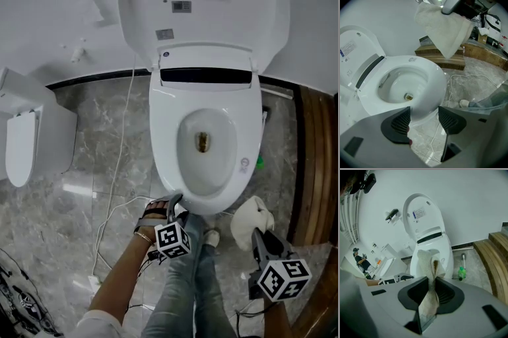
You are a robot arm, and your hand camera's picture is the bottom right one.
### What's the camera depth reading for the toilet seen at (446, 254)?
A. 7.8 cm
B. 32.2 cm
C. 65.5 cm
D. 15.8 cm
B

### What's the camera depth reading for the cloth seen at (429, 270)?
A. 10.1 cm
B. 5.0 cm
A

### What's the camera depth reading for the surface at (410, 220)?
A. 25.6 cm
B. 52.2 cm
B

